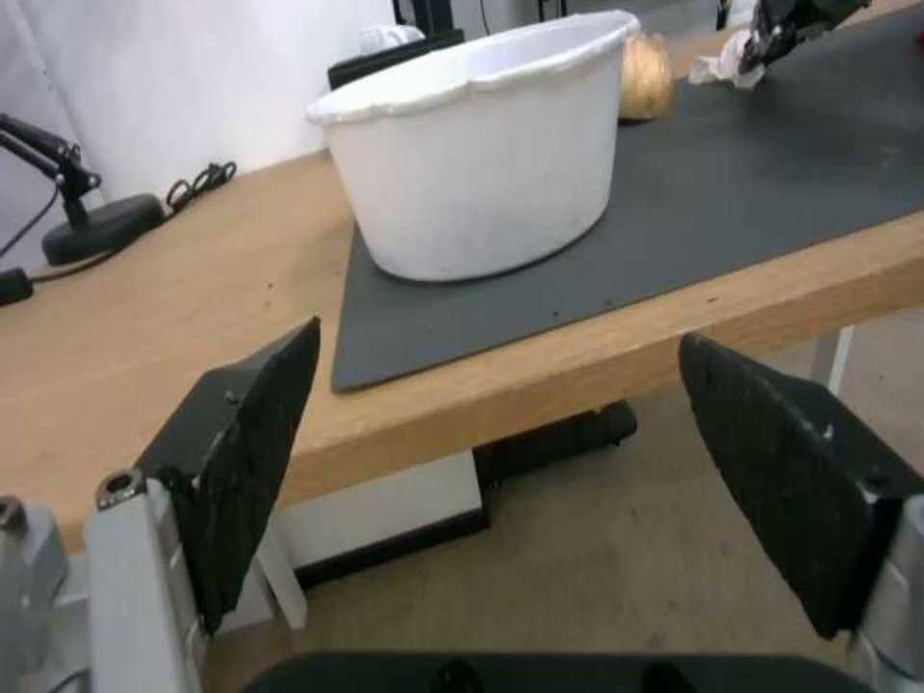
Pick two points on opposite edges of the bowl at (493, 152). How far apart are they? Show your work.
Physical size ≈ 17.5 cm
Edges: (351, 202), (618, 110)
Apparent size = √((618 - 351)² + (202 - 110)²) = 282 px
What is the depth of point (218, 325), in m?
0.346
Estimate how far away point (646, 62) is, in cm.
46.1
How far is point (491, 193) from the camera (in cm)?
26.4
